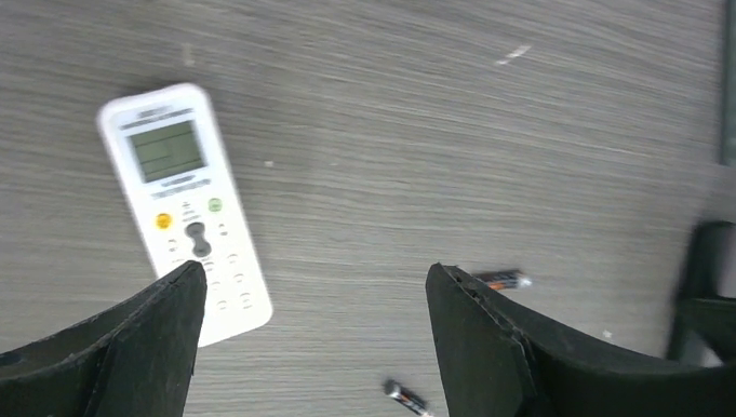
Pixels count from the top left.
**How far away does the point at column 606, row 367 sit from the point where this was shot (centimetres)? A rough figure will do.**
Approximately 6 cm.

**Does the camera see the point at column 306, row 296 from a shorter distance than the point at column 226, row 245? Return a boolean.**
False

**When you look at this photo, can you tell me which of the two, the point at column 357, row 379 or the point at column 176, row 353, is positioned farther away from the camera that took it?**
Looks like the point at column 357, row 379.

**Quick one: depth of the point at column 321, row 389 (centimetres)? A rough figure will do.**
I'd say 30 cm.

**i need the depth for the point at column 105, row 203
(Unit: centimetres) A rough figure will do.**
It's roughly 22 cm from the lens.

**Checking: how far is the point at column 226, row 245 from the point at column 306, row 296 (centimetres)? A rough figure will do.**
approx 7 cm

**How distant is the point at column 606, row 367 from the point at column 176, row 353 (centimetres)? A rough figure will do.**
Around 9 cm.

